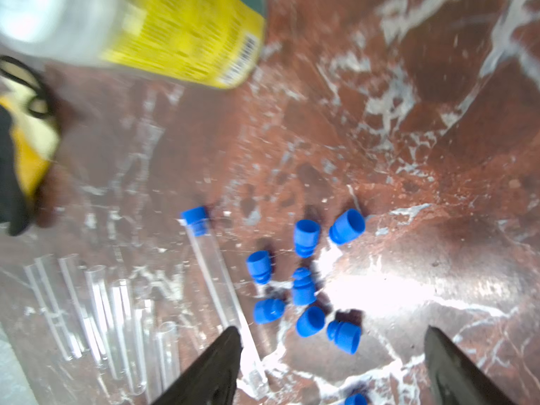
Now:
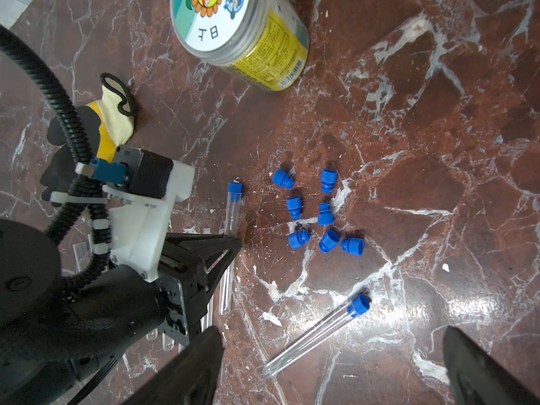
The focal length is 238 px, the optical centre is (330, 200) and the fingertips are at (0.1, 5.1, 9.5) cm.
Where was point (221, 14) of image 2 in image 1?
out of view
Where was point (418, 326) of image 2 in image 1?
out of view
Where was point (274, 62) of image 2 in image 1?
[192, 49]
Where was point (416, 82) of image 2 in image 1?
[460, 82]
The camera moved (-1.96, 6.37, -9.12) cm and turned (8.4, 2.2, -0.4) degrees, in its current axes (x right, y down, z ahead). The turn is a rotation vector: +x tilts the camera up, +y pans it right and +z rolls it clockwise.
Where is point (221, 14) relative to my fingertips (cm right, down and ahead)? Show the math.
Match in image 1: out of view, so can't triangulate
Estimated depth ≈ 17.2 cm
Right of the camera ≈ -7.9 cm
Down from the camera ≈ -12.6 cm
Offset = (right, down, depth) − fingertips = (-7.9, -12.6, 17.2) − (0.1, 5.1, 9.5) = (-8.0, -17.7, 7.7) cm
Between the fingers? no
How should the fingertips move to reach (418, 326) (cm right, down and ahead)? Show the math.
Match in image 1: out of view, so can't triangulate
Estimated depth ≈ 22.7 cm
Right of the camera ≈ 8.4 cm
Down from the camera ≈ 11.2 cm
Offset = (right, down, depth) − fingertips = (8.4, 11.2, 22.7) − (0.1, 5.1, 9.5) = (8.3, 6.1, 13.2) cm
Between the fingers? no
